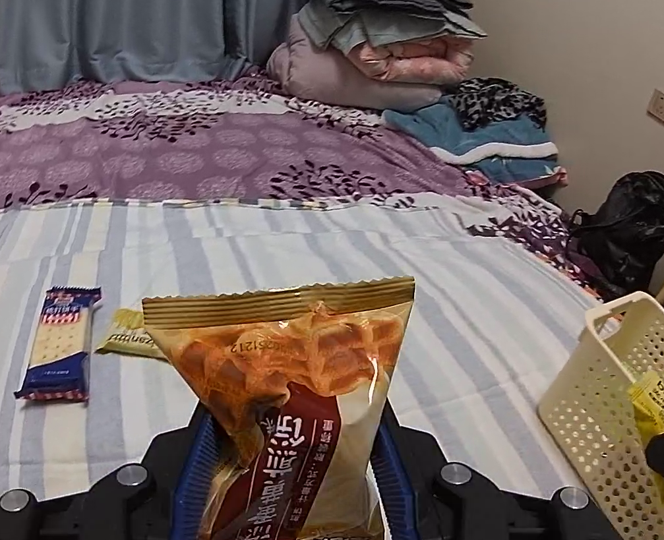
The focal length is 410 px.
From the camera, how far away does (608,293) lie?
0.791 metres

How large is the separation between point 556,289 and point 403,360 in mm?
334

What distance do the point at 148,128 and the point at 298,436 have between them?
95.8cm

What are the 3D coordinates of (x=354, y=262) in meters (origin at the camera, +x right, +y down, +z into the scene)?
(0.027, -0.009, 0.480)

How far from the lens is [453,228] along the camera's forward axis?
0.790 m

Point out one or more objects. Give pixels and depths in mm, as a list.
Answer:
- small yellow packet [127,337]: 285 mm

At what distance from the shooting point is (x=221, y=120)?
992mm

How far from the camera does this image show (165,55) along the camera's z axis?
118.2 centimetres

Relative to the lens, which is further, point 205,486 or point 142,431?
point 142,431

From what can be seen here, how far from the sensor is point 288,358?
0.327ft

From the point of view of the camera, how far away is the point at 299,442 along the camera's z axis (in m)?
0.090

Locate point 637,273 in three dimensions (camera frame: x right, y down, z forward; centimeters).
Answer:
(75.0, -0.7, 78.2)

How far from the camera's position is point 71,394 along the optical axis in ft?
0.759

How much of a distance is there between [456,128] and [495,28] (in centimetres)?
59.9

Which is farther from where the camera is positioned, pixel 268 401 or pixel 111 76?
pixel 111 76

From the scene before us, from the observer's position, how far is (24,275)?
0.337m

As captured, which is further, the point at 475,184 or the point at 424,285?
the point at 475,184

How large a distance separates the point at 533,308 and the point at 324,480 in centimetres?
45.8
